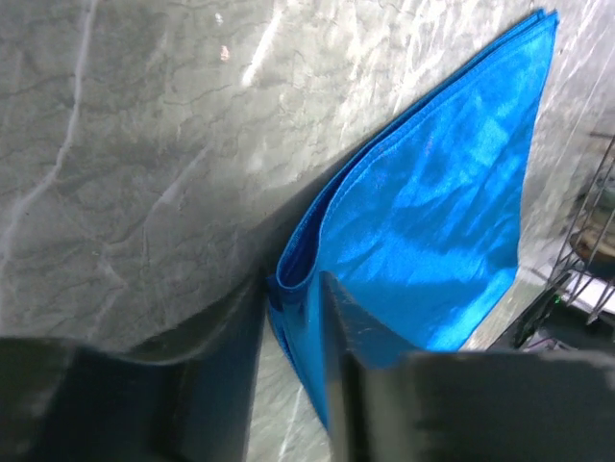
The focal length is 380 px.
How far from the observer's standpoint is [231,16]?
0.345 ft

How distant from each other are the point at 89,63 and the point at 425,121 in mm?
146

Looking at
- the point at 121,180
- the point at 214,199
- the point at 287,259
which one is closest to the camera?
the point at 121,180

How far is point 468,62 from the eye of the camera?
19.3 centimetres

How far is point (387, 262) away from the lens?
212mm

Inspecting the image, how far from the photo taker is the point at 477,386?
0.031 m

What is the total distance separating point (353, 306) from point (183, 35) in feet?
0.282

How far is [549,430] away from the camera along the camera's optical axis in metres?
0.029

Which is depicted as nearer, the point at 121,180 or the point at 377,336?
the point at 377,336

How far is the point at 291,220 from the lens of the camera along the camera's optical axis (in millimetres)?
155

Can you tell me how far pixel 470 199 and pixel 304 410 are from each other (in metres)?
0.173

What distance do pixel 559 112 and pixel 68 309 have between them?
0.374 metres

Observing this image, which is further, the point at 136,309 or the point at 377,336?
the point at 136,309

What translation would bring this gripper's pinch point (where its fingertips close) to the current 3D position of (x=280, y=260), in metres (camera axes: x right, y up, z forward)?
(-0.005, 0.007, 0.002)

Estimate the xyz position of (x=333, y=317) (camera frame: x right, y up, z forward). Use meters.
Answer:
(0.007, -0.022, 0.098)

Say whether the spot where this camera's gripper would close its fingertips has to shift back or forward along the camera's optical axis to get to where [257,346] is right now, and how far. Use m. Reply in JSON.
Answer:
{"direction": "back", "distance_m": 0.026}

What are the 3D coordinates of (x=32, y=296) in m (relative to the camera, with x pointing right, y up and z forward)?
(-0.074, -0.017, 0.101)

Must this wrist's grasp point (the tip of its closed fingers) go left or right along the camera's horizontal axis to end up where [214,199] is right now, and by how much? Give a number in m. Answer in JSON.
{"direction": "left", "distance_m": 0.025}

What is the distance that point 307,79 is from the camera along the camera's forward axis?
0.131 m

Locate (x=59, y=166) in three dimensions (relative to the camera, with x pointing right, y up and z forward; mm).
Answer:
(-61, 16, 92)

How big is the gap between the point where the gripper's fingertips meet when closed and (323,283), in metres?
0.025

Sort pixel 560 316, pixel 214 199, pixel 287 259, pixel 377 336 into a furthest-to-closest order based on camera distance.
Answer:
pixel 560 316, pixel 287 259, pixel 214 199, pixel 377 336

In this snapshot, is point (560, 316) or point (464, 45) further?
point (560, 316)

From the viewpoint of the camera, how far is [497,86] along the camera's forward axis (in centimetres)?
21.6

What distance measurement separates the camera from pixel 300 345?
0.181 meters

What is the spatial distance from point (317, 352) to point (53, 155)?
0.488 feet
